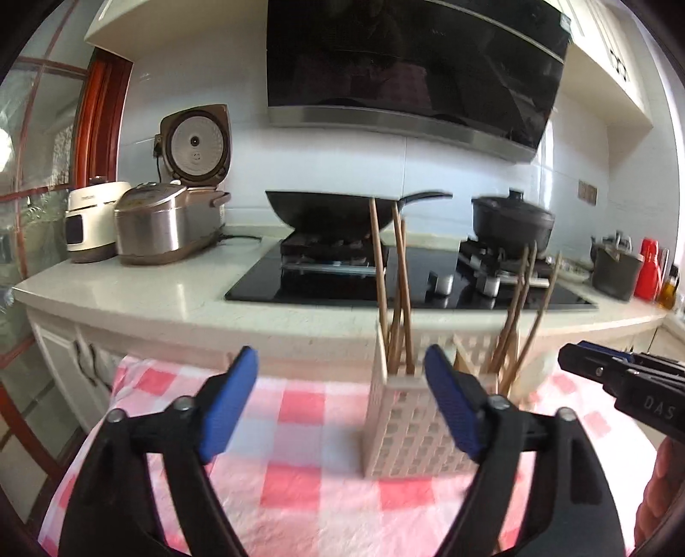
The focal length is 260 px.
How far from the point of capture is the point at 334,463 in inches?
9.08

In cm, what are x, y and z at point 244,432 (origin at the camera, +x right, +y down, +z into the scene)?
(-11.3, 17.5, 25.6)

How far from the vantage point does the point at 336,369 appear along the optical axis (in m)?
0.34

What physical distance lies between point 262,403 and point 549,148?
130.6cm

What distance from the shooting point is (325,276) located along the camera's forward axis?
499mm

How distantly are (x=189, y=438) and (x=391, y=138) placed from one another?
0.90 m

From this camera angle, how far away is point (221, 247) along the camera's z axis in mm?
693

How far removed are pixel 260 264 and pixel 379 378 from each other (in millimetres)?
422

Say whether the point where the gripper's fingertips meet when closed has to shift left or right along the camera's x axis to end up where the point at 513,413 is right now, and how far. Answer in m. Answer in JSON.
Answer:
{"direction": "right", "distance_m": 0.056}

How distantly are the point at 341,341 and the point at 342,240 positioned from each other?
0.891 ft

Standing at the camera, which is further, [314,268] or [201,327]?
[314,268]

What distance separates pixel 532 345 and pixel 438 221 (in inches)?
24.83

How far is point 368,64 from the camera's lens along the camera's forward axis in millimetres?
530

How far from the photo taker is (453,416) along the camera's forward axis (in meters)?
0.08

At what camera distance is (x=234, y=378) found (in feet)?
0.28

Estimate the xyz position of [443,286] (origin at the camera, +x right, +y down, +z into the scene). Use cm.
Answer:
(16.9, 0.7, 41.5)

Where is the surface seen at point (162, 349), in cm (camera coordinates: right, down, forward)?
(-28.1, 10.6, 33.7)

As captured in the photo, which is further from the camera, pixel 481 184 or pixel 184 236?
pixel 481 184

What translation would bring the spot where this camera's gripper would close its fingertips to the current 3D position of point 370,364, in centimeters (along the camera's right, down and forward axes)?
(4.0, 7.5, 20.9)

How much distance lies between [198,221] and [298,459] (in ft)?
1.89

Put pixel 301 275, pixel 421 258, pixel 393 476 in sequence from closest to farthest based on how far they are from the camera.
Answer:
pixel 393 476, pixel 301 275, pixel 421 258

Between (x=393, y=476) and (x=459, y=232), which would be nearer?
(x=393, y=476)

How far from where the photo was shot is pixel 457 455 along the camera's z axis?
190 mm

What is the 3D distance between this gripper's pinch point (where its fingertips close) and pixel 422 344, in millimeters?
132

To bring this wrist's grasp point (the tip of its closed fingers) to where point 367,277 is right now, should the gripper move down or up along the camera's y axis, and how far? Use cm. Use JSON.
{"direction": "up", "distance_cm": 4.4}

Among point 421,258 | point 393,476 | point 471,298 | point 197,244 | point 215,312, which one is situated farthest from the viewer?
point 421,258

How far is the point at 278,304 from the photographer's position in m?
0.37
